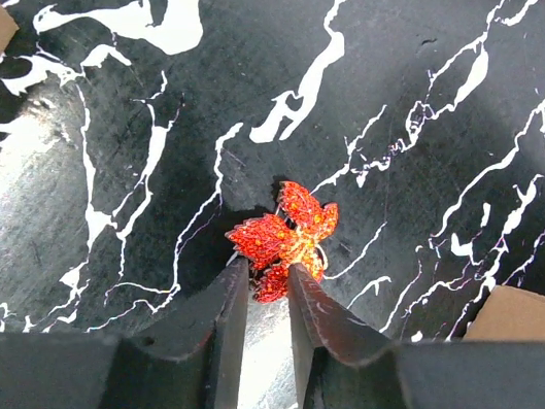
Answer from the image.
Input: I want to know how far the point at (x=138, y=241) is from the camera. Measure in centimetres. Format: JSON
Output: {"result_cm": 13.7}
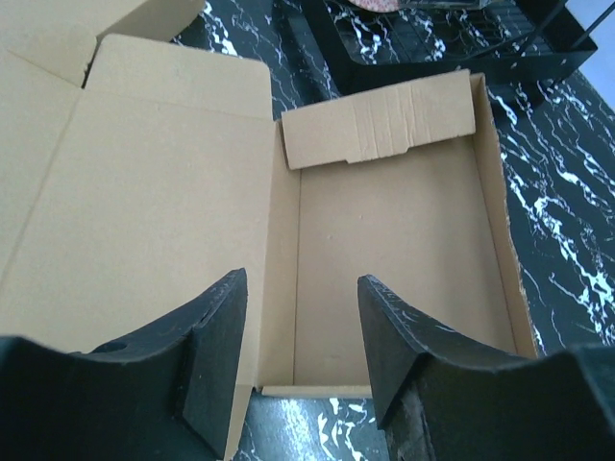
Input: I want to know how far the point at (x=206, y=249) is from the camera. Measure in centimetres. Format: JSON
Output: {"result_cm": 30.5}
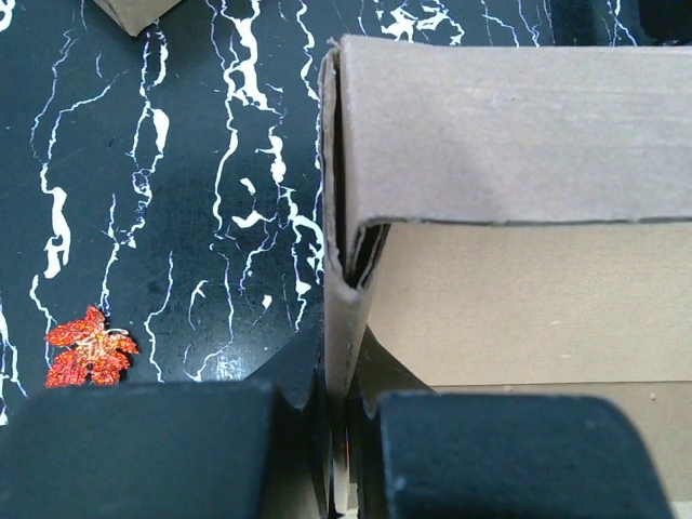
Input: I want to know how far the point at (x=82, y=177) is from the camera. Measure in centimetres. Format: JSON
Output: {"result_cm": 24.2}
